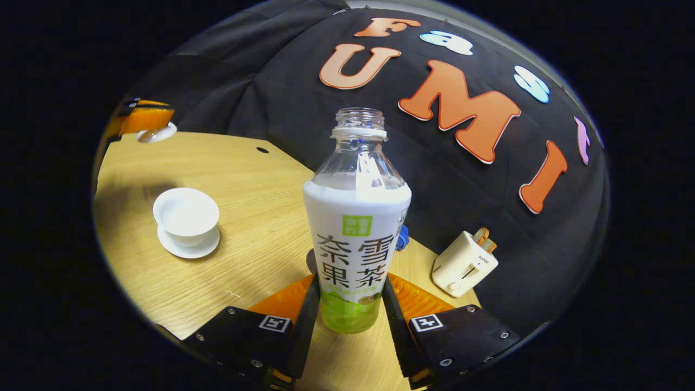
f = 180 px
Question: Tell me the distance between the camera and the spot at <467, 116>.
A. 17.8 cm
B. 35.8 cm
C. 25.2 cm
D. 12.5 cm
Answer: B.

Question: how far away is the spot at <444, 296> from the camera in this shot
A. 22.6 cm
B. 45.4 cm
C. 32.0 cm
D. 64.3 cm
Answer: C.

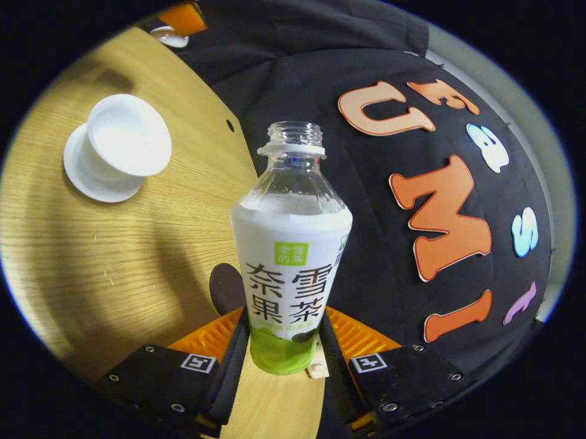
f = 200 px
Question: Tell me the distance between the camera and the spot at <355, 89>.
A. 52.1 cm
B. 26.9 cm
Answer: A.

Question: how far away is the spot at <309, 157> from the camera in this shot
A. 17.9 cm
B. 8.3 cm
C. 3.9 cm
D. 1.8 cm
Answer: B.

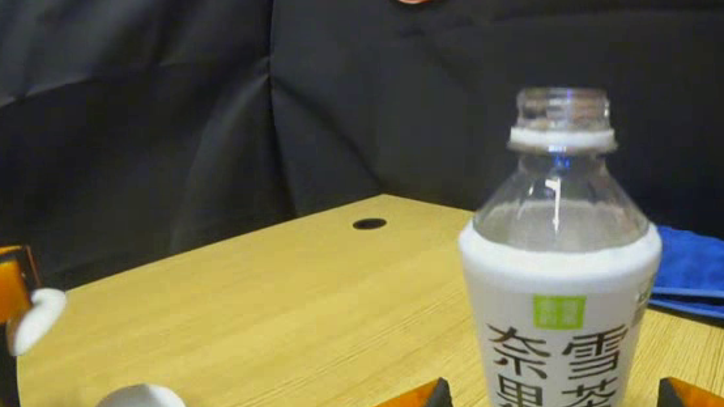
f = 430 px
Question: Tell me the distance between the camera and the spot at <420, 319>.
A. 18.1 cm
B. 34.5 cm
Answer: B.

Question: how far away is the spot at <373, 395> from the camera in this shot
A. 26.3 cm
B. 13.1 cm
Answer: A.

